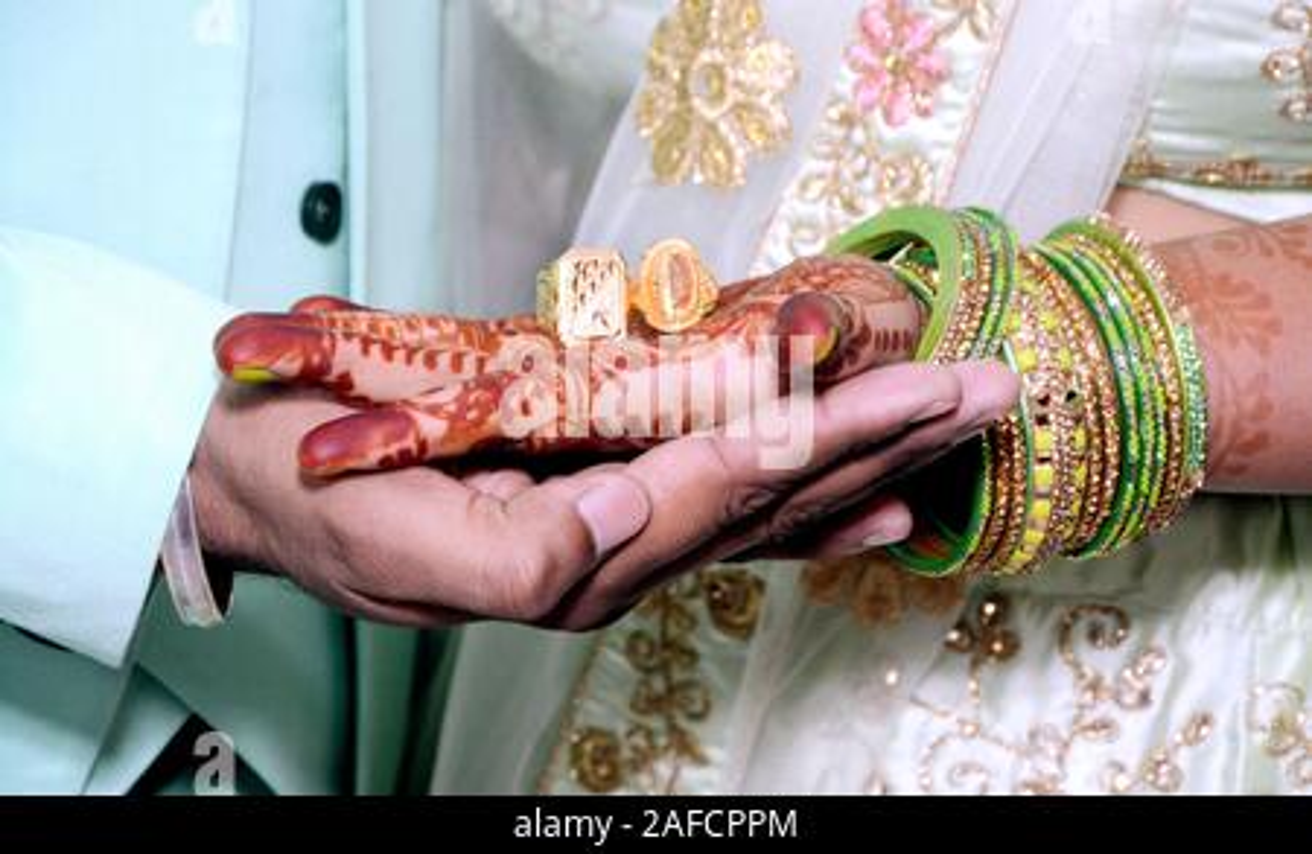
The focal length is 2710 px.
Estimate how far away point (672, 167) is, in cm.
70.8
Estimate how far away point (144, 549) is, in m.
0.617
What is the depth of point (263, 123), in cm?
69.6
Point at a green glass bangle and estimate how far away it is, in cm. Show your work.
Location: (1123, 400)
Edge pixels: (1074, 260), (1112, 546)
Span in pixels = √((1112 - 1074)² + (546 - 260)²) = 289 px
Actual span ≈ 6.6 cm
Distance from the camera = focal length × actual span / span in pixels = 2710 × 6.6 / 289 = 61.9 cm
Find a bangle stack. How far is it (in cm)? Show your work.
Location: (1071, 400)
Edge pixels: (998, 217), (1094, 555)
Span in pixels = √((1094 - 998)² + (555 - 217)²) = 351 px
Actual span ≈ 7.9 cm
Distance from the camera = focal length × actual span / span in pixels = 2710 × 7.9 / 351 = 61.0 cm
